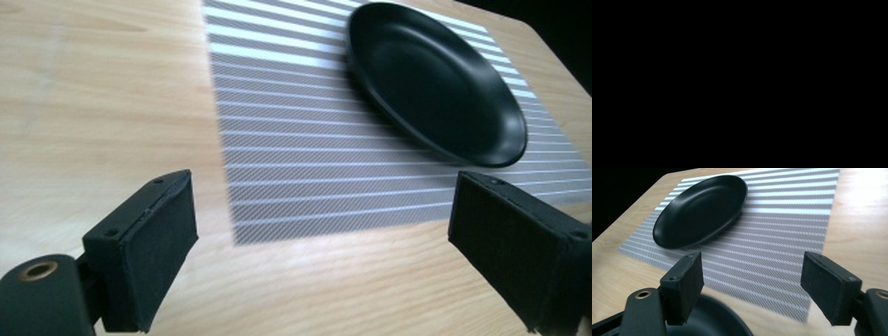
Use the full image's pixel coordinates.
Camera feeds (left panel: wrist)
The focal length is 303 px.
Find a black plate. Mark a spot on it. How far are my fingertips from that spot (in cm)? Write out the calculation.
Where the fingertips would meet: pixel (324, 185), depth ≈ 11.2 cm
Black plate: pixel (438, 81), depth ≈ 32.8 cm
Ahead = object depth − fingertip depth = 32.8 − 11.2 = 21.6 cm
Right of the fingertips ≈ 14.6 cm
Down from the fingertips ≈ -10.1 cm
Total distance = √(ahead² + right² + down²) = √(21.6² + 14.6² + (-10.1)²) = 28.0 cm
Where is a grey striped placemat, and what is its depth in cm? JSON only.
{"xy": [294, 153], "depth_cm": 21.6}
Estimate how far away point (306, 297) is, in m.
0.170
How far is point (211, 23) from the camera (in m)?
0.247
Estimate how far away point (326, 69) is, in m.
0.275
